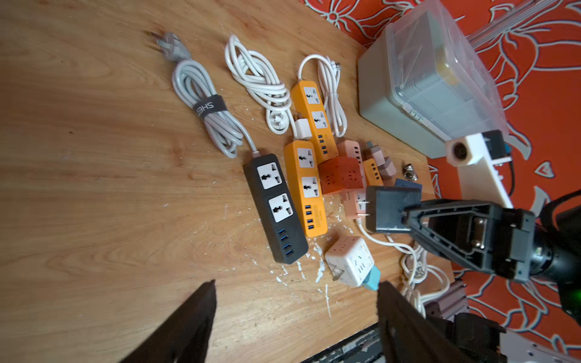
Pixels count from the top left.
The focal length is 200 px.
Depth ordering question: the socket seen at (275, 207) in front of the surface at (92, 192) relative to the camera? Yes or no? No.
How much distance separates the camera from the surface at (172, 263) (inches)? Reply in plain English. In camera coordinates, the surface at (172, 263) has a depth of 9.6 in.
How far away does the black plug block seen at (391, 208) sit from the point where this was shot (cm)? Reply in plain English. From the lens, the black plug block seen at (391, 208) is about 21.7 cm away.
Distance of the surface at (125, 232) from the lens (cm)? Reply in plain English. The distance from the camera to the surface at (125, 232) is 22.6 cm.
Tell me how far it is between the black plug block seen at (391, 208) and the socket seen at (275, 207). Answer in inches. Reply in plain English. A straight line from the black plug block seen at (391, 208) to the socket seen at (275, 207) would be 6.2 in long.
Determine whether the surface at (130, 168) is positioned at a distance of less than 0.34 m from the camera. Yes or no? Yes.
